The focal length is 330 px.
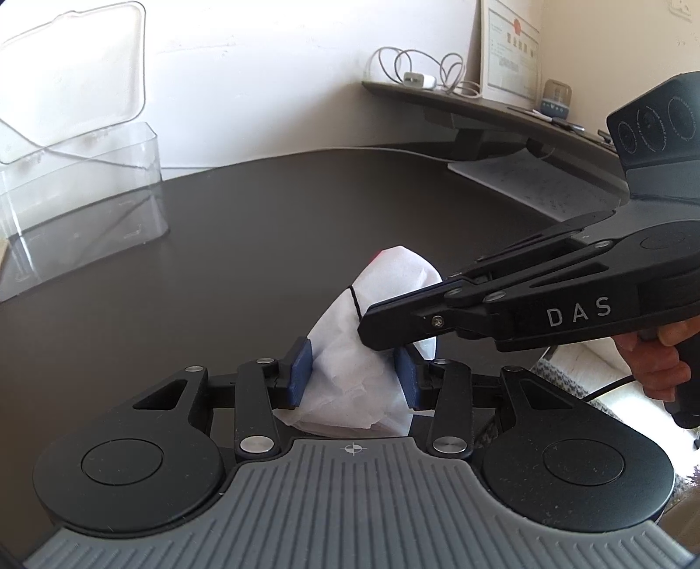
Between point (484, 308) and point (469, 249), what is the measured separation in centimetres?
23.5

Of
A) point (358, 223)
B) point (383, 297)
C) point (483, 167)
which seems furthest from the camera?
point (483, 167)

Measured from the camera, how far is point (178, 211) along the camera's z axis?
1.113 feet

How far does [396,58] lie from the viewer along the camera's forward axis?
55.1 centimetres

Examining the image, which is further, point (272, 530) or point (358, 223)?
point (358, 223)

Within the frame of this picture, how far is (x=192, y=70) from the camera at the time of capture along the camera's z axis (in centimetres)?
35.4

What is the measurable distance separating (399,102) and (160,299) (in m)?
0.601

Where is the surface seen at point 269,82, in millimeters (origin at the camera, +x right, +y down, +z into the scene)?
(-138, -303, 441)

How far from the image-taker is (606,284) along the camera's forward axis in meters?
0.071

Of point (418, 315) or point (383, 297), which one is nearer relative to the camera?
point (418, 315)

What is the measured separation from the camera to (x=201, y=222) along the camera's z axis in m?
0.321

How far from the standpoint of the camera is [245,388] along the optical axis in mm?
91

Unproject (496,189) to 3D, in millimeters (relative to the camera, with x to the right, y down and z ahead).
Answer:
(233, -138, 493)

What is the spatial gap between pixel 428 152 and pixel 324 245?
435mm

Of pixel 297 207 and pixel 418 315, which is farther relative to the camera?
pixel 297 207

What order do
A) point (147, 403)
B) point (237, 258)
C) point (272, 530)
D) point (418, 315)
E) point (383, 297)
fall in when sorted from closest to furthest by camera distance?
point (272, 530)
point (147, 403)
point (418, 315)
point (383, 297)
point (237, 258)

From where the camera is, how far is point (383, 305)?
0.144m

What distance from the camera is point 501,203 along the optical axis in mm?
447

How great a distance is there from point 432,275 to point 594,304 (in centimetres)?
12.0

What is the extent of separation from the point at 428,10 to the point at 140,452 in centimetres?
79.6

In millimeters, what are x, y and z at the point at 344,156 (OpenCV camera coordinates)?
(-20, -204, 548)

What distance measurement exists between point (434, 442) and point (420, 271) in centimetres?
13.6

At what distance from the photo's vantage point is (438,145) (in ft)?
2.282
